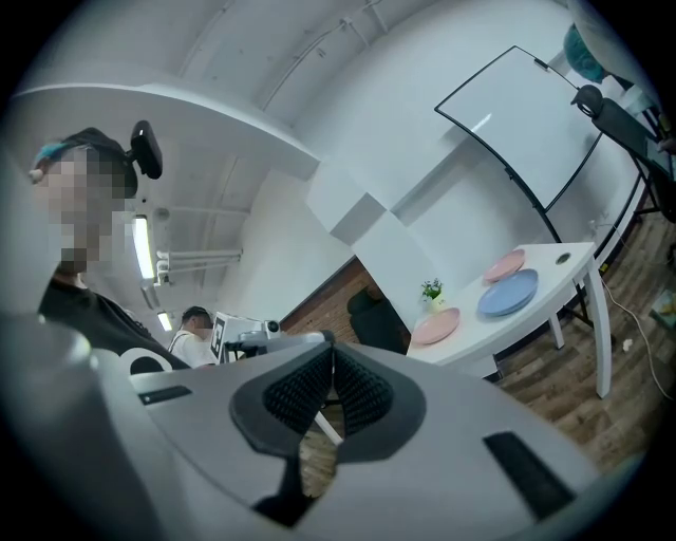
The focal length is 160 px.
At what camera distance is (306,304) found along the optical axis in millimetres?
1923

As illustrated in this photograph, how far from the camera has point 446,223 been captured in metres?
1.027

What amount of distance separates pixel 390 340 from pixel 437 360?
0.748 meters

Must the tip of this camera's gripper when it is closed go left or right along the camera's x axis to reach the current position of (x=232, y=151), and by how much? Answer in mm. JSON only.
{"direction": "left", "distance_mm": 627}

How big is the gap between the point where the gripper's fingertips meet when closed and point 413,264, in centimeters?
106.4

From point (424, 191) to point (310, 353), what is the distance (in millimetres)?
1365

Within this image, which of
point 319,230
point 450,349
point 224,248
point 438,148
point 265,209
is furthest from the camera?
point 224,248

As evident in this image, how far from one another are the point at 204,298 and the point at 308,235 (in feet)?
12.047

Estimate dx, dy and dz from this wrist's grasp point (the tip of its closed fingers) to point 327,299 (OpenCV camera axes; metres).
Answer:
(-0.087, 0.319, 1.633)

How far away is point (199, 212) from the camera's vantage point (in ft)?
5.920

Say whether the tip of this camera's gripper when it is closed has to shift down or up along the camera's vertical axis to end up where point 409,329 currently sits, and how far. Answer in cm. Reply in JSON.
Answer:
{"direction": "down", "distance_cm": 41.4}

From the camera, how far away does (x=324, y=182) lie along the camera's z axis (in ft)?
3.896

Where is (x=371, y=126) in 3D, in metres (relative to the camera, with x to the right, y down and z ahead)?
(0.294, -1.180, 1.088)

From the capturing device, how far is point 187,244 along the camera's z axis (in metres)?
2.018

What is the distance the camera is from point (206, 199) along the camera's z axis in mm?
1697

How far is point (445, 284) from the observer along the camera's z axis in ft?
2.970

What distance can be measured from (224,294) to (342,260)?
3.290m

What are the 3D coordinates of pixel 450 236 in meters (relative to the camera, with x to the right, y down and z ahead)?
(0.834, -0.217, 1.021)

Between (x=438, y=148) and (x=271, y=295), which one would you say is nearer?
(x=438, y=148)

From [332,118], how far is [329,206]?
3.352ft

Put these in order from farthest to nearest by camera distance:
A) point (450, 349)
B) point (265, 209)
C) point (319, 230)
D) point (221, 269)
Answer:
1. point (221, 269)
2. point (265, 209)
3. point (319, 230)
4. point (450, 349)

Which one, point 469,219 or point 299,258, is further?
point 299,258

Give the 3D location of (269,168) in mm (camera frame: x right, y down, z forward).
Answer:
(-914, -1337, 1916)

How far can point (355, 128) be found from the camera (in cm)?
116.4

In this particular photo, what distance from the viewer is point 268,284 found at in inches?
83.30

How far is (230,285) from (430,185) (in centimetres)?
361.1

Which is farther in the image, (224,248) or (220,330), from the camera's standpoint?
(224,248)
